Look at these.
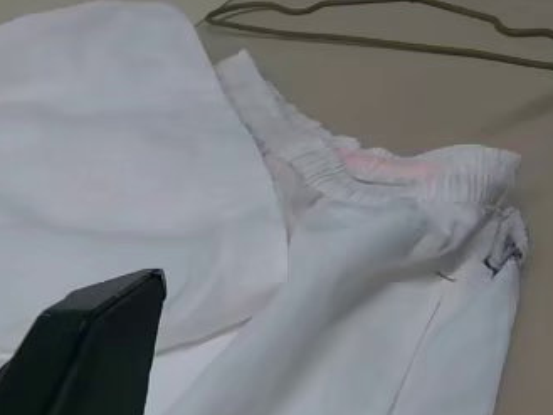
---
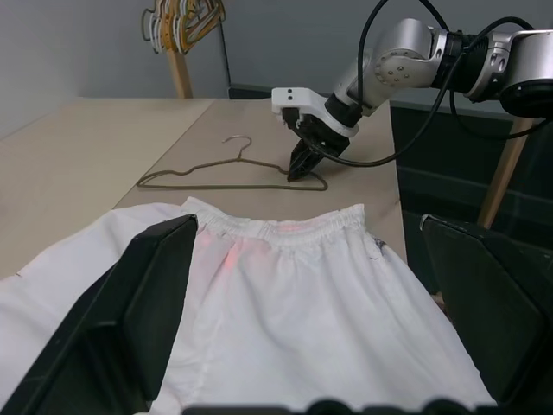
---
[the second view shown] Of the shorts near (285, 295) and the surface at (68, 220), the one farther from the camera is the surface at (68, 220).
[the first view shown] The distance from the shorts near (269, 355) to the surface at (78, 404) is 18.0 centimeters.
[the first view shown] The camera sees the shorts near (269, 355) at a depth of 24.4 centimeters.
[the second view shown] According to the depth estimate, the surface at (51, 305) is 30.8 centimeters from the camera.
